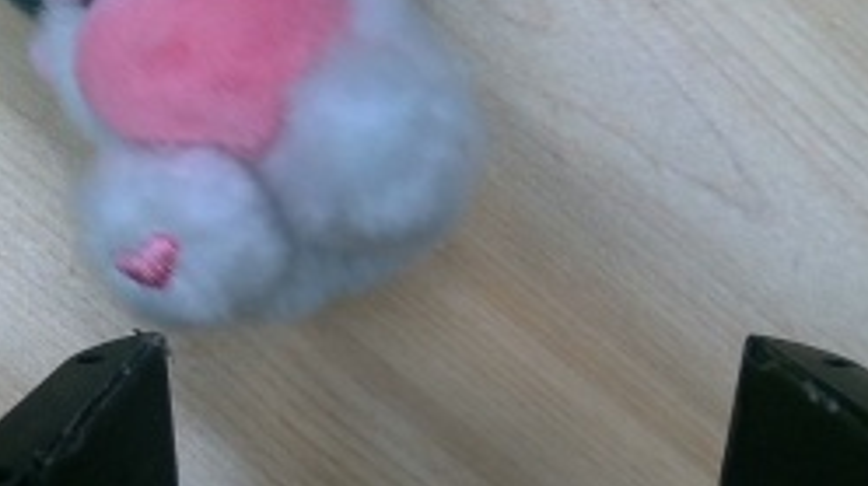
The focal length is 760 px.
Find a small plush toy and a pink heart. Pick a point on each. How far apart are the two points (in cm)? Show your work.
Small plush toy: pixel (246, 64), depth ≈ 7.6 cm
Pink heart: pixel (211, 29), depth ≈ 7.5 cm
Offset in the image plane ≈ 0.5 cm
Depth offset = 7.6 − 7.5 = 0.1 cm
Straight-line distance = √(offset in the image plane² + depth offset²) = √(0.5² + 0.1²) = 0.5 cm
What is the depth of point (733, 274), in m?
0.133
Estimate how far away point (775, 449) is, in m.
0.086
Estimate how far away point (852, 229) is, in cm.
13.3
